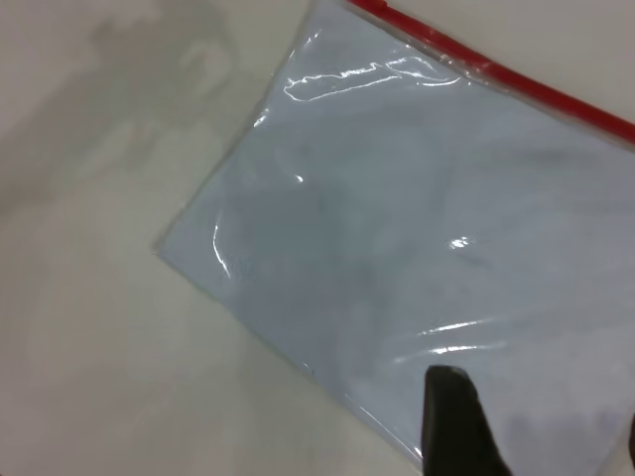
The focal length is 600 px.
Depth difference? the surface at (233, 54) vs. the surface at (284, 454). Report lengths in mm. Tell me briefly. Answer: About 107 mm further away.
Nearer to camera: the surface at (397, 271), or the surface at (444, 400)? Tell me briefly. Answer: I'd say the surface at (444, 400).
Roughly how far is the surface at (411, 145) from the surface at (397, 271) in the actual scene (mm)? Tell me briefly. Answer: approx 86 mm
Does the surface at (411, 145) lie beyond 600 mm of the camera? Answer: No.
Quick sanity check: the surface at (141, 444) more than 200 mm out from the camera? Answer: Yes.
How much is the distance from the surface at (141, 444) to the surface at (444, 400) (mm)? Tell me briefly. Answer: ~328 mm
